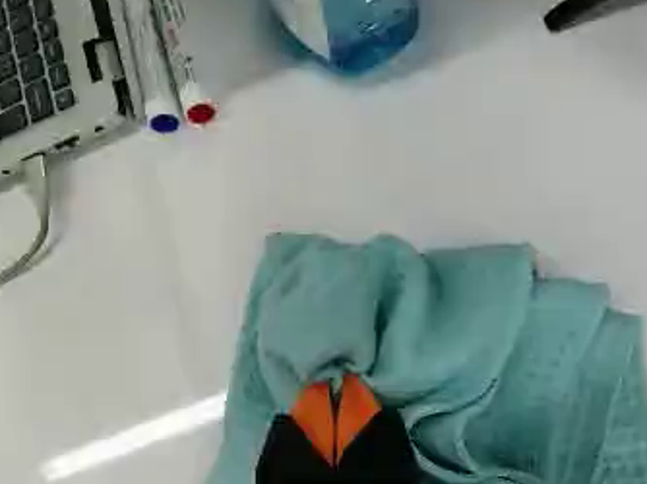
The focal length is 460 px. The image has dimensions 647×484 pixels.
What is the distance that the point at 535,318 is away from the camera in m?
0.192

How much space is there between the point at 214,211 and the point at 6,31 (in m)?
0.187

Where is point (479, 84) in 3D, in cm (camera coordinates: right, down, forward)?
(8.2, -8.1, 25.6)

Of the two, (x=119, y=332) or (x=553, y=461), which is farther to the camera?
(x=119, y=332)

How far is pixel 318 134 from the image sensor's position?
26.4cm

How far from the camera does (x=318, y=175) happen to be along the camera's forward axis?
25.6 cm

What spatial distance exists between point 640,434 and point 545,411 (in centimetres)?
4.1

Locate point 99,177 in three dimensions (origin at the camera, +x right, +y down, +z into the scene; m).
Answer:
(-0.131, -0.037, 0.282)

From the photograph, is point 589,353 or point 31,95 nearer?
point 589,353

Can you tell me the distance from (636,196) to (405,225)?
0.108m

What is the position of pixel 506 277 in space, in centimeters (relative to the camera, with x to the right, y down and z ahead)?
(7.8, 1.6, 19.5)

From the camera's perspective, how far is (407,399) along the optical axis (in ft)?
0.538

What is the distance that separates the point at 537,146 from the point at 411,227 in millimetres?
74

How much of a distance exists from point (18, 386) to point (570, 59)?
13.46 inches

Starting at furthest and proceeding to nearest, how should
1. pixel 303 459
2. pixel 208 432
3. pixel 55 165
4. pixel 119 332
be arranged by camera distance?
pixel 55 165, pixel 119 332, pixel 208 432, pixel 303 459

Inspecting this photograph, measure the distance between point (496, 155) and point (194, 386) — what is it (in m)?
0.193

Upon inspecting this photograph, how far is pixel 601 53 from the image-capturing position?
0.249m

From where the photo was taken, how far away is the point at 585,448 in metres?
0.177

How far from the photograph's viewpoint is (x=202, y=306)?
24.3 cm

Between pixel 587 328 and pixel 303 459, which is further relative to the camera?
pixel 587 328

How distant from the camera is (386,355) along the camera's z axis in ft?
0.540

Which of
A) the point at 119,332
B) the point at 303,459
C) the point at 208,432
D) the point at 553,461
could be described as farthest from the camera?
the point at 119,332

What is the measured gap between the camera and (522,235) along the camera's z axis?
0.740 ft
